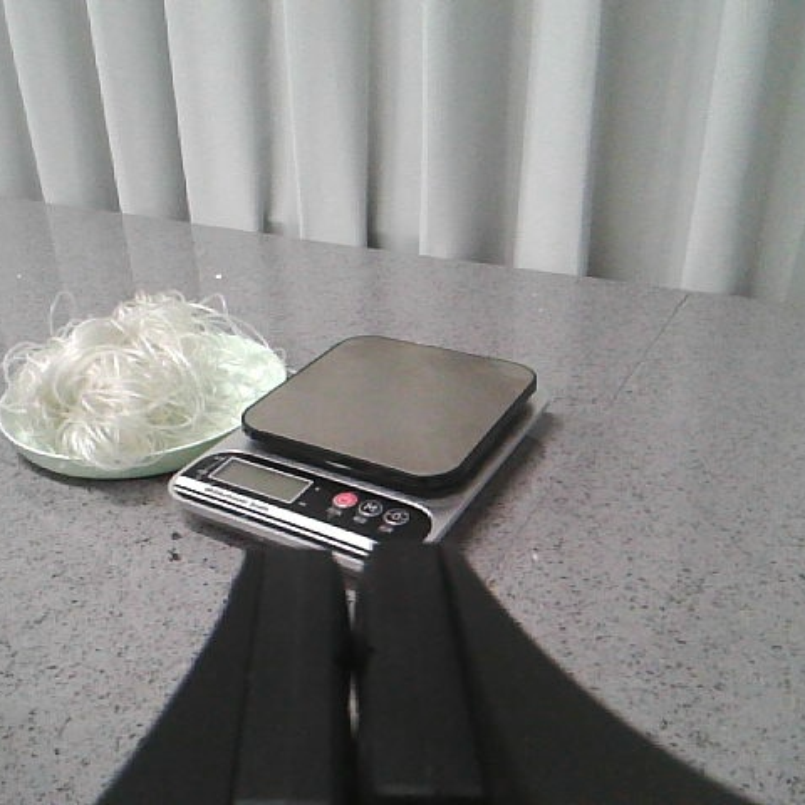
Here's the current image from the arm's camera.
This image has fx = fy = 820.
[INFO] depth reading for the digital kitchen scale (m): 0.441
